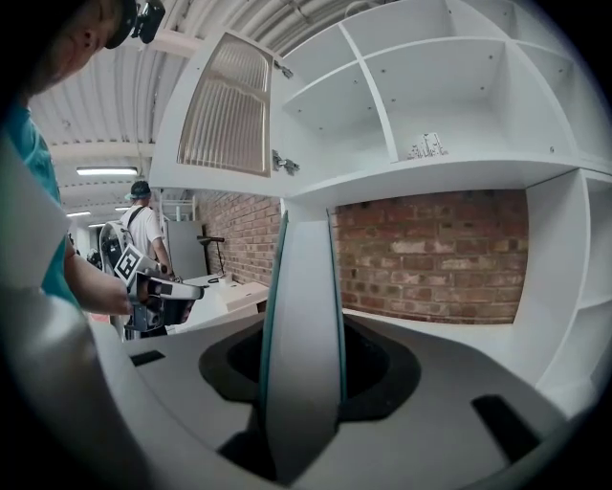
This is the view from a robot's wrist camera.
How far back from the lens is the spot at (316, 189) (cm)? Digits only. 32.3
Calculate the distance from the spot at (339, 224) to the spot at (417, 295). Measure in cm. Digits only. 42.6
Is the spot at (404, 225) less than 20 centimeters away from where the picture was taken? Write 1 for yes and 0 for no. 0
